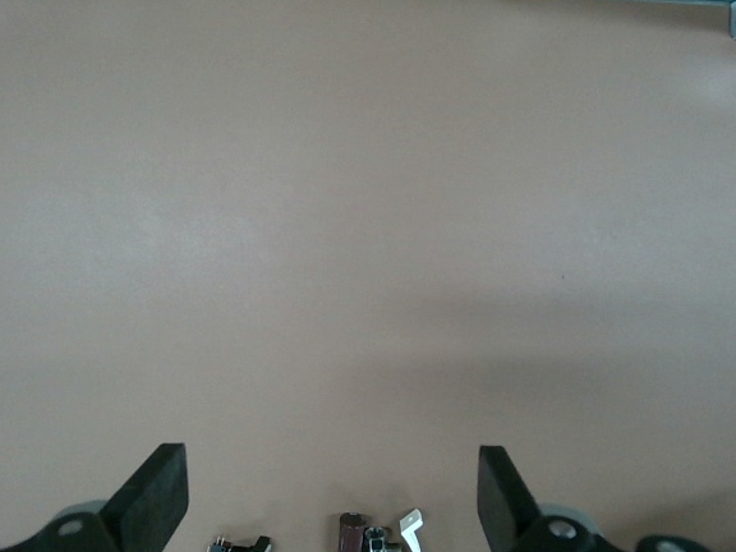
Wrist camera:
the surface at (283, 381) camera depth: 21.0 inches
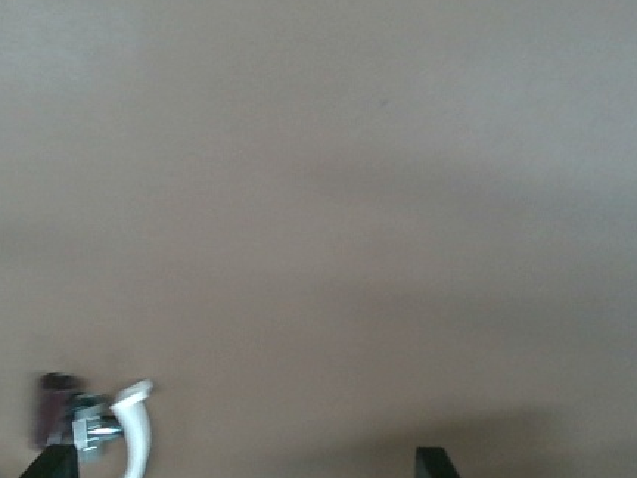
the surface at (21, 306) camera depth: 18.0 inches
